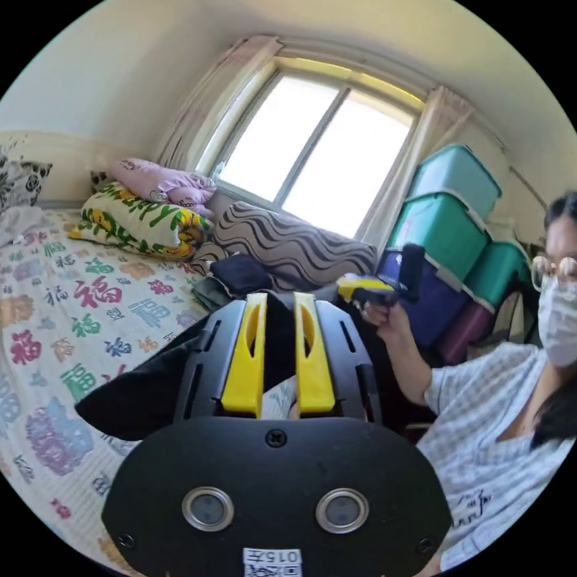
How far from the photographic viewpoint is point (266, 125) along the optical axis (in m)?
1.412

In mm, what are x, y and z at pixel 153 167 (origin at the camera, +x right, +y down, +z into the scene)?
(-928, -844, 945)

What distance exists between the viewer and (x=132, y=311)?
612 mm

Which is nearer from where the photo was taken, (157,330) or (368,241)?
(157,330)

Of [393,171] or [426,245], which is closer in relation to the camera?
[426,245]

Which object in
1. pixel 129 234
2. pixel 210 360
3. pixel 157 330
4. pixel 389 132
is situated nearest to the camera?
pixel 210 360

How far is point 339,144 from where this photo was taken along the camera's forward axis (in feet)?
4.345

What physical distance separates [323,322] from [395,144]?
187.6 centimetres

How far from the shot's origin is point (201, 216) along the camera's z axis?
1.193 metres

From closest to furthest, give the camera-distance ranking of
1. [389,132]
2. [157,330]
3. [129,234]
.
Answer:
[157,330], [129,234], [389,132]

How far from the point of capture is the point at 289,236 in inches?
44.51

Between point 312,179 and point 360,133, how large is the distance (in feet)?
2.051

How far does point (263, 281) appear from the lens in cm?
97.6

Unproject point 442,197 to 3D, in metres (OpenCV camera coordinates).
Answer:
(0.695, -0.408, 0.627)

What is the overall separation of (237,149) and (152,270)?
140.5 cm

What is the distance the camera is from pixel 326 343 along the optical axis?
84 millimetres

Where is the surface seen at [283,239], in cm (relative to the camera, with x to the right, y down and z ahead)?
(-2.8, -29.9, 113.4)

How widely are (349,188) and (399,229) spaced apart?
2.216 ft

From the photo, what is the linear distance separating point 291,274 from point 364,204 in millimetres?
903

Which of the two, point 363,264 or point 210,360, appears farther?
point 363,264

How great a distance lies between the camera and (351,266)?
105.5 centimetres

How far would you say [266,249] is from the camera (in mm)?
1152

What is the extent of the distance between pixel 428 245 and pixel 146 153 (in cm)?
250.5
